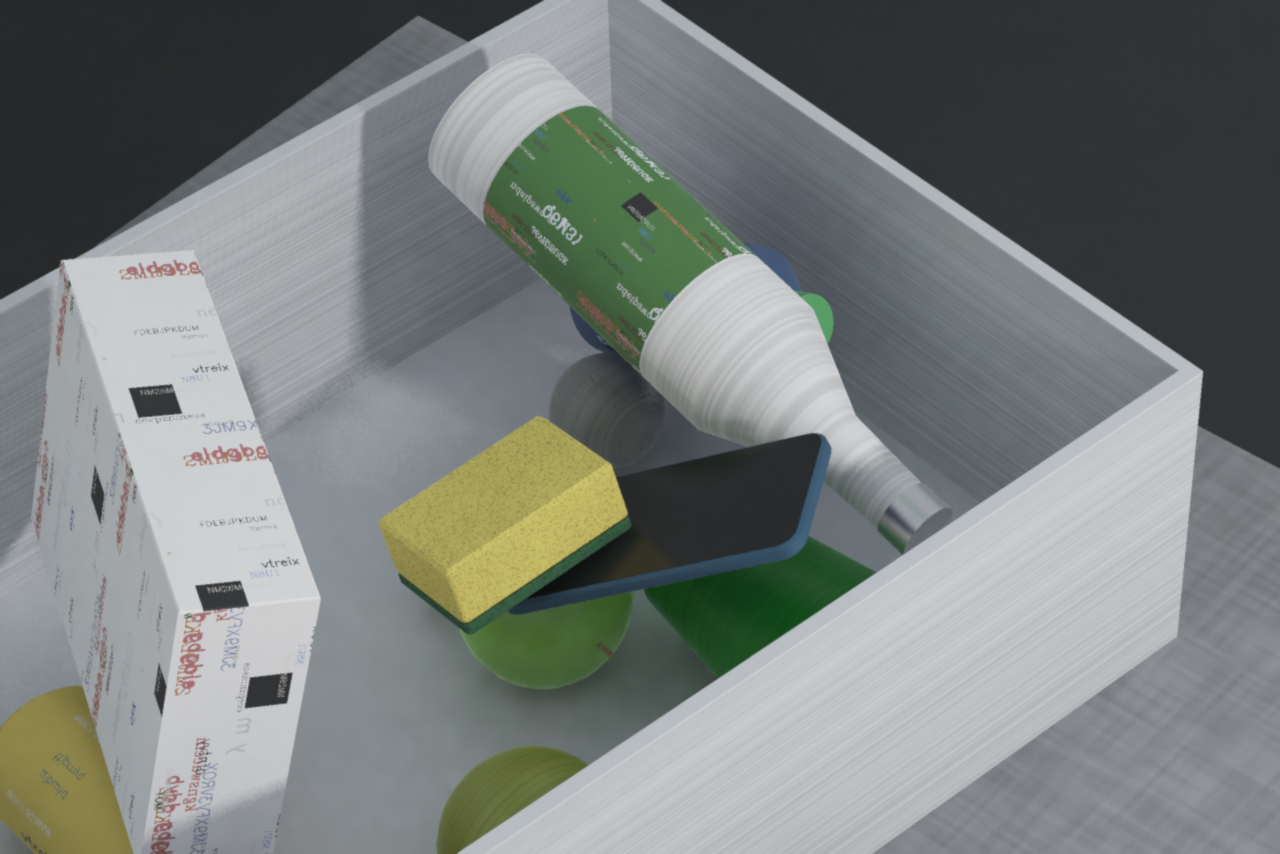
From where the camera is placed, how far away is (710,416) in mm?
1827

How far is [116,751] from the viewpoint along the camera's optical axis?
1.73 meters

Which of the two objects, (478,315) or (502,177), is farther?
(478,315)

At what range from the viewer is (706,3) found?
10.844ft

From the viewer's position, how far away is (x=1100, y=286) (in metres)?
3.04

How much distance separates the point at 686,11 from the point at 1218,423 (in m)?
0.62

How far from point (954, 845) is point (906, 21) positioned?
1.56m

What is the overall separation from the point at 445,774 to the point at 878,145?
1.40 meters

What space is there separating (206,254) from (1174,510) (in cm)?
46.6

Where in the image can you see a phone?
[701,521]

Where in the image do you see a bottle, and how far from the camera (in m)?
[663, 281], 1.828 m

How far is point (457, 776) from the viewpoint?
1845 mm

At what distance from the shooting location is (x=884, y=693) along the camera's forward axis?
1.74 meters

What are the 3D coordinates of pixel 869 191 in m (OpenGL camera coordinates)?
(0.108, 0.111, -1.907)

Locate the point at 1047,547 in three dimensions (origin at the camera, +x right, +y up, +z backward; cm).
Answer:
(17.8, -5.3, -177.2)

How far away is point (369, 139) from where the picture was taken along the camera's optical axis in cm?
194.1

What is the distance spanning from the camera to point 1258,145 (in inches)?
124.36

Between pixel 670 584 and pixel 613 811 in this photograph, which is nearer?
pixel 613 811

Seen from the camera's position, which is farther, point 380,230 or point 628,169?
point 380,230
